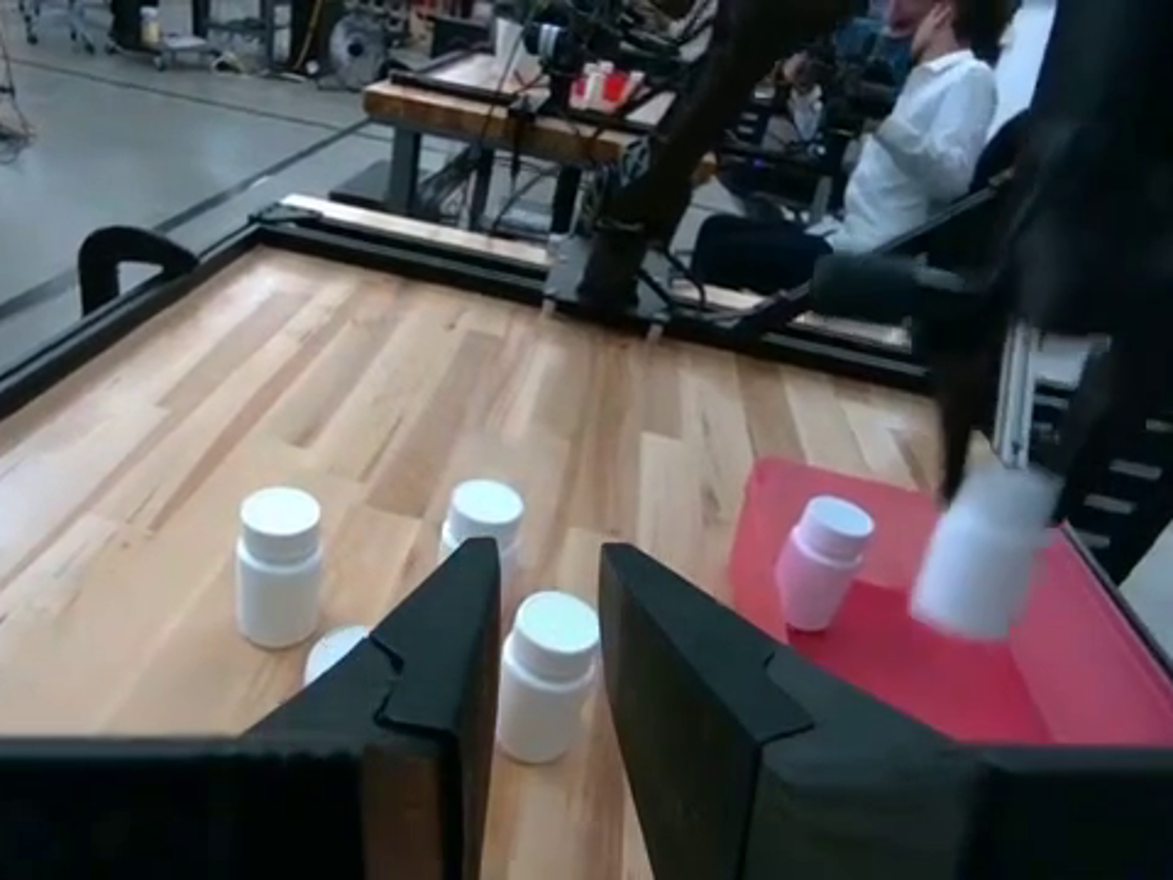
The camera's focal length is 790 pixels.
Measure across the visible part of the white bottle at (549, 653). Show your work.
True size: about 7.6 cm
Opposite edges: (541, 760), (554, 592)
Size in pixels = sqrt((554 - 541)^2 + (760 - 592)^2) = 169 px
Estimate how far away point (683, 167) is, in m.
0.67
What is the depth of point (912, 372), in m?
0.77
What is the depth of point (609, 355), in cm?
73.1
